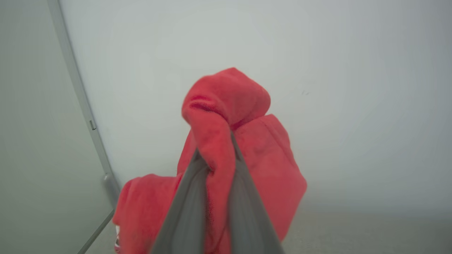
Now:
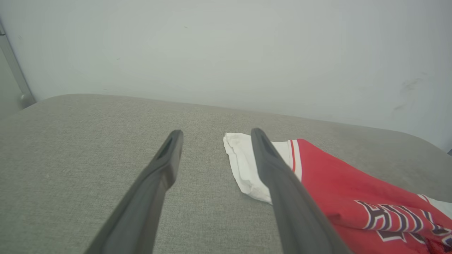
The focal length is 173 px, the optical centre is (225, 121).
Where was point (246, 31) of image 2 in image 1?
[328, 125]
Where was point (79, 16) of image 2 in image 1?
[165, 113]
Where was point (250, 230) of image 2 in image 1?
out of view
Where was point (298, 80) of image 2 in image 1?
[389, 170]
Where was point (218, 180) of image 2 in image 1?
out of view
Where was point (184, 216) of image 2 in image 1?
out of view
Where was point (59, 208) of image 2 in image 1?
out of view
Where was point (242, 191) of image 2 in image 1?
out of view
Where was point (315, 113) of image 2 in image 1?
[409, 203]
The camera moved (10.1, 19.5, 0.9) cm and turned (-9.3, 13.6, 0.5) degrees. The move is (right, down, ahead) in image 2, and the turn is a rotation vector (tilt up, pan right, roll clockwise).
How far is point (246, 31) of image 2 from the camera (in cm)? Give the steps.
Match in image 1: (328, 125)
Lens distortion: small
Corrected for the turn = (328, 125) rotated by (9.3, -13.6, -0.5) degrees = (279, 97)
Shift in y = 97 - 31 = 66 px
Pixels from centre = 97 - 121 = -24 px
Depth = (focal length × move down - pixels from centre × move ahead) / shift = (173 × 19.5 - (-24) × 0.9) / 66 = (3373.5 - (-21.6)) / 66 = 3395.1 / 66 = 51.4 cm
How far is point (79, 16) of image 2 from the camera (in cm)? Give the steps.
Match in image 1: (165, 113)
Lens distortion: too large to triangulate
Depth ≈ 47.3 cm
